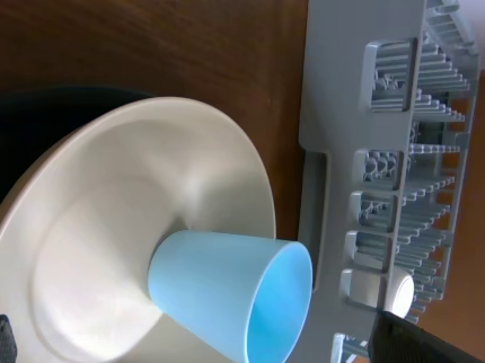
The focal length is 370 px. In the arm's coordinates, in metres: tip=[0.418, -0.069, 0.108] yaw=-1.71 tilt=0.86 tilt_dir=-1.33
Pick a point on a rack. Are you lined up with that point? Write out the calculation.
Rack: pixel (390, 74)
Spot straight below the gripper: (21, 247)
Offset right in the image ≈ 0.318 m
Offset up in the image ≈ 0.111 m
Image right, in the arm's axes = (cos(yaw), sin(yaw)) = (cos(-1.71), sin(-1.71)) = (-0.139, -0.990)
Image up, in the arm's axes = (-sin(yaw), cos(yaw)) = (0.990, -0.139)
Move = offset right · image right + offset up · image up = 0.318 · (-0.139, -0.990) + 0.111 · (0.990, -0.139) = (0.066, -0.330) m
New position = tip + move = (0.418, -0.069) + (0.066, -0.330) = (0.484, -0.399) m
Length of the move = √(0.066² + (-0.330)²) = 0.337 m
Lined up (within 0.02 m)? 0.337 ≥ 0.02, so no
